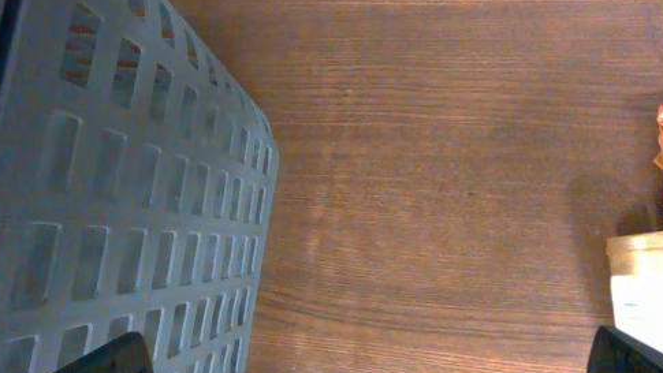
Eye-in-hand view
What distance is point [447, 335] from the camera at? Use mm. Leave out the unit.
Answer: 329
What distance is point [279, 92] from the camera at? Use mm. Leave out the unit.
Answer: 405
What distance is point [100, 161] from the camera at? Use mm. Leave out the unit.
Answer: 173
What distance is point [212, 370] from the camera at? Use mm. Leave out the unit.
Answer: 297
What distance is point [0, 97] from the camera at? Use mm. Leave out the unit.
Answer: 129
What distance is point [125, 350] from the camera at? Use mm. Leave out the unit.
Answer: 90
